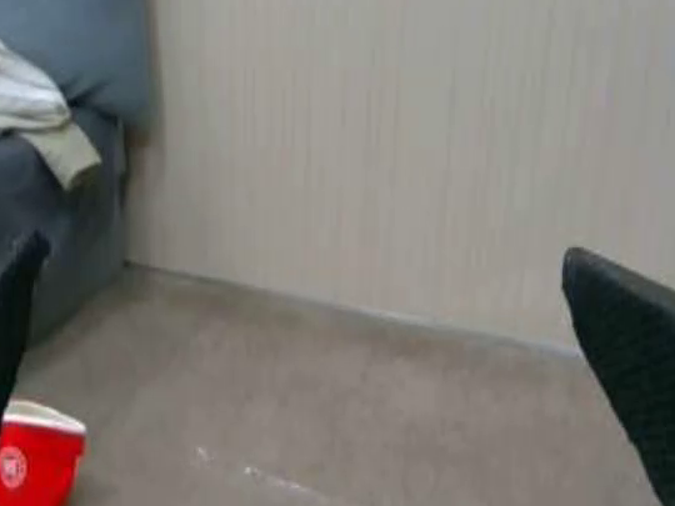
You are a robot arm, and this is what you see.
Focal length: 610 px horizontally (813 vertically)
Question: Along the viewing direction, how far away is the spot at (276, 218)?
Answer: 114.7 cm

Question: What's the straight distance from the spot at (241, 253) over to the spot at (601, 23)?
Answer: 66.4 cm

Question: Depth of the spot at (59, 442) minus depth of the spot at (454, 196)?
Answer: -39.2 cm

